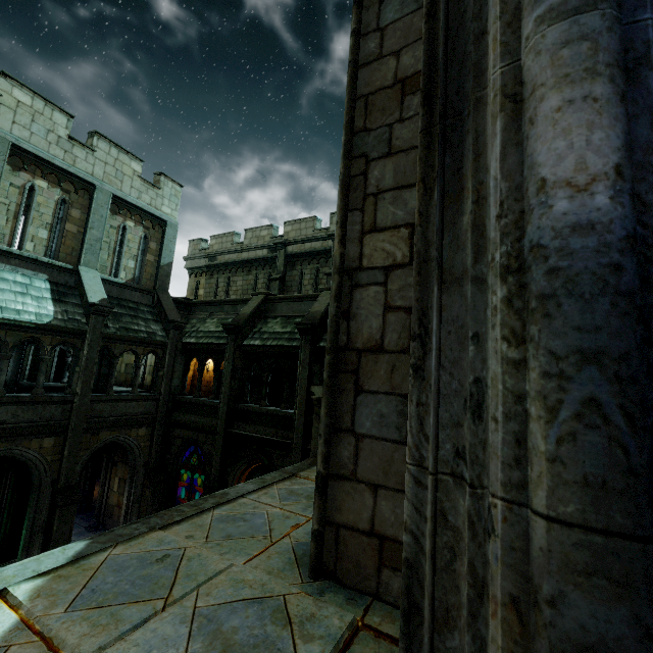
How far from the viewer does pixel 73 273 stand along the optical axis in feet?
40.6

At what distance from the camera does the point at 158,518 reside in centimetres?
315

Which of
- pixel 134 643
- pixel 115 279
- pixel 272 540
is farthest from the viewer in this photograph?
pixel 115 279

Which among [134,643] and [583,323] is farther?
[134,643]

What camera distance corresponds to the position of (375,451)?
7.77 feet

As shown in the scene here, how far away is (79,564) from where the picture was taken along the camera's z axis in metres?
2.29

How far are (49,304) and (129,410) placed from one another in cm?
478

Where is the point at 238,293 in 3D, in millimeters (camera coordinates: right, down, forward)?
(-5398, -2028, 19969)

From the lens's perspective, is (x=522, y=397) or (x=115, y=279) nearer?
(x=522, y=397)

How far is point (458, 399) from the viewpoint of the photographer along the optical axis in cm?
78

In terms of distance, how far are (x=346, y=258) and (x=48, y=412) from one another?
497 inches

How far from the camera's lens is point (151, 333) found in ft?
45.5

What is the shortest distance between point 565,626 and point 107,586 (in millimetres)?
2676

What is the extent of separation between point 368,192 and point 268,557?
10.2 feet

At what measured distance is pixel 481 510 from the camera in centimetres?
67

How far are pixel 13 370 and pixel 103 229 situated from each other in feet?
24.4

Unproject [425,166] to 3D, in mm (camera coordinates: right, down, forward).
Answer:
(293, -470, 960)

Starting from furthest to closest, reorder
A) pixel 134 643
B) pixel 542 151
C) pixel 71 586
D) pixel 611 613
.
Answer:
pixel 71 586 → pixel 134 643 → pixel 542 151 → pixel 611 613

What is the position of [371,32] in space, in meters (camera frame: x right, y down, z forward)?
(0.42, -2.75, 3.05)

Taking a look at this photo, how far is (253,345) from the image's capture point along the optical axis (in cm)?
1292

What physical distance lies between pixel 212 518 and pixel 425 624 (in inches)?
121

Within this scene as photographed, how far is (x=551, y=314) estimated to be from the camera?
58cm

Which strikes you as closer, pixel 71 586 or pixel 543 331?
pixel 543 331
